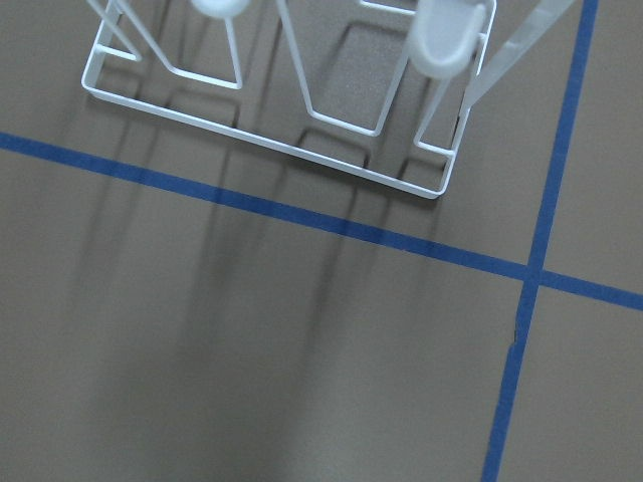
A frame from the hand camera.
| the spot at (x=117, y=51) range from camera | 29 centimetres |
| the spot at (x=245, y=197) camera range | 29 centimetres |
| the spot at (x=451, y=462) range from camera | 28 centimetres |
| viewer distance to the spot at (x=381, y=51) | 30 centimetres |
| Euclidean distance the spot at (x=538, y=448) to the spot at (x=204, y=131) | 28 centimetres |
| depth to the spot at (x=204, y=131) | 29 centimetres |
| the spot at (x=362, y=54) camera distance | 30 centimetres |
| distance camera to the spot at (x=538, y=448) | 28 centimetres |
